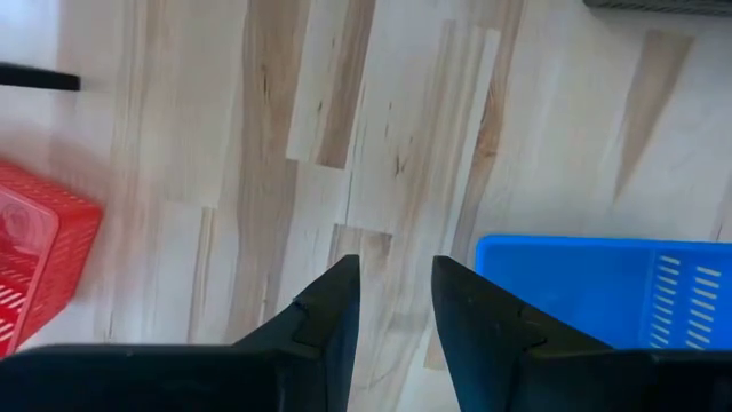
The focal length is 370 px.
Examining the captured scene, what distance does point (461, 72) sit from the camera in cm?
25.9

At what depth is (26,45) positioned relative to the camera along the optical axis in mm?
269

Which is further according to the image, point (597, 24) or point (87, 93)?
point (87, 93)

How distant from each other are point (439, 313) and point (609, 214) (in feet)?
0.773

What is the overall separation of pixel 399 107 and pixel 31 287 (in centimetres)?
27.0

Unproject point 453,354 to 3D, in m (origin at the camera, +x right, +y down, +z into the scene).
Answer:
(0.020, 0.034, 0.088)

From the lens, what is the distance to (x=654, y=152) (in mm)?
262

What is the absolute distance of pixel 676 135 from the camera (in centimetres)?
25.9

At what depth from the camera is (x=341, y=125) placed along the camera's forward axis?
0.268 meters

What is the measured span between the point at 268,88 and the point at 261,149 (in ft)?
0.143

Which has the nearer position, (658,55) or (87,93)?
(658,55)

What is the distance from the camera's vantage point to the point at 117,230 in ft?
0.940

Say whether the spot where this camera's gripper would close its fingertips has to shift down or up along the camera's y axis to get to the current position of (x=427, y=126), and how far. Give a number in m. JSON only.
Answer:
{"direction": "up", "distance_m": 0.079}

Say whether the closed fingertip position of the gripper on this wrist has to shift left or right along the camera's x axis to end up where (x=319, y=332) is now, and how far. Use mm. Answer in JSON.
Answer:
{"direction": "left", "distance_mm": 18}

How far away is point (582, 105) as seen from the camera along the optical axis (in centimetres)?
25.9

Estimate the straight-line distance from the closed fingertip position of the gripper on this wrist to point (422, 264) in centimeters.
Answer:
17.5

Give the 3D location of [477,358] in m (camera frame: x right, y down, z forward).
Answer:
(0.022, 0.030, 0.074)

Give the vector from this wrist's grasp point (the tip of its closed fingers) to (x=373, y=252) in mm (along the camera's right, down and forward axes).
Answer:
(-7, 13, 171)

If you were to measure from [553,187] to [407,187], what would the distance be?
106 millimetres

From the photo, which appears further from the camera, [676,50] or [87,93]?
[87,93]

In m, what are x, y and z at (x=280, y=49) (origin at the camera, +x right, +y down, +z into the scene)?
(-0.062, -0.113, 0.262)

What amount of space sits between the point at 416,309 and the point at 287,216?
122mm

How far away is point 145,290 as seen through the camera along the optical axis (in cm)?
29.3

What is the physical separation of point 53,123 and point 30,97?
0.078 ft

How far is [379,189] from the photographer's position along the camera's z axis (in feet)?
0.898
